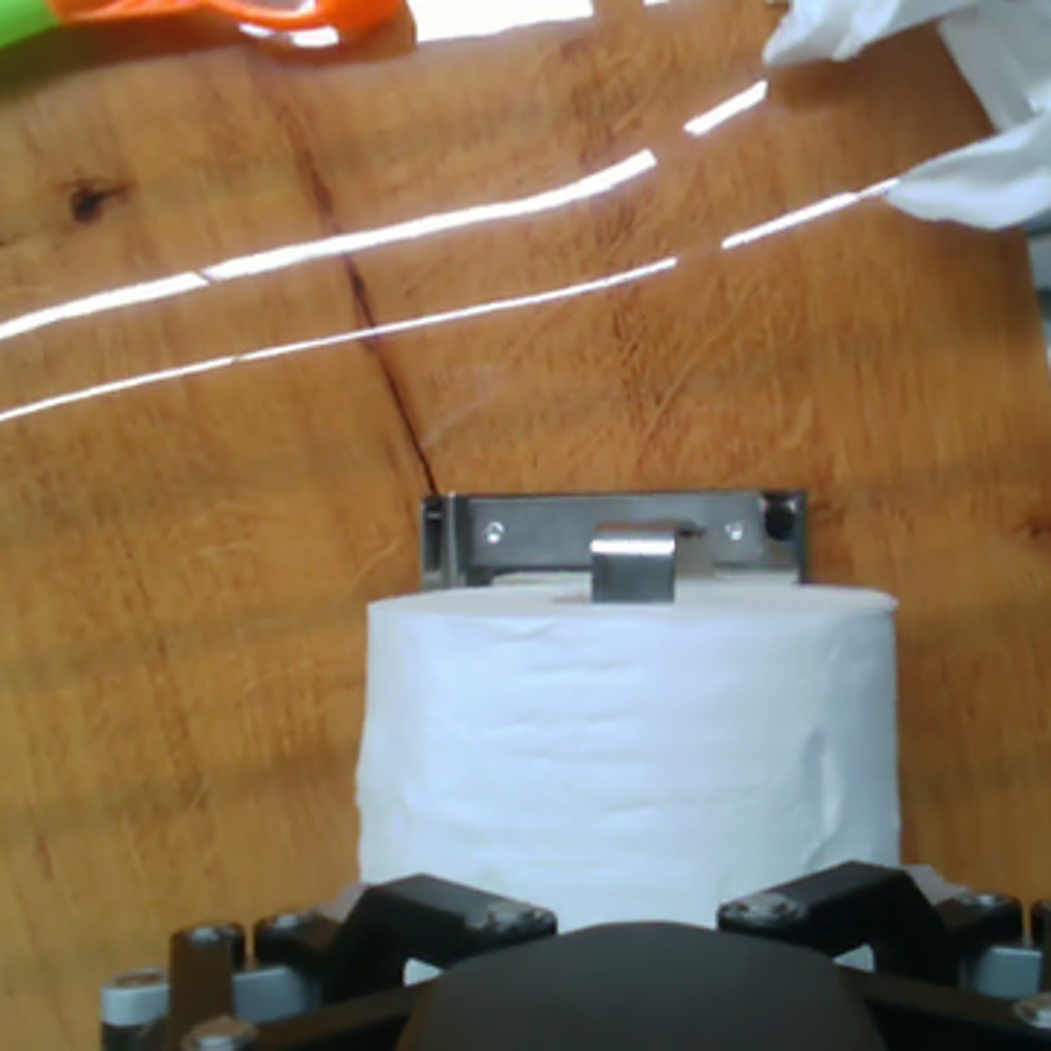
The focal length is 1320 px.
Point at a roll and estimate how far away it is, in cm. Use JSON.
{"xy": [629, 757], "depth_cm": 23.6}
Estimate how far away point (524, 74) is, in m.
0.357
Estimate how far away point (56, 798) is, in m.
0.356
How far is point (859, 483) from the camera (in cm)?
35.4
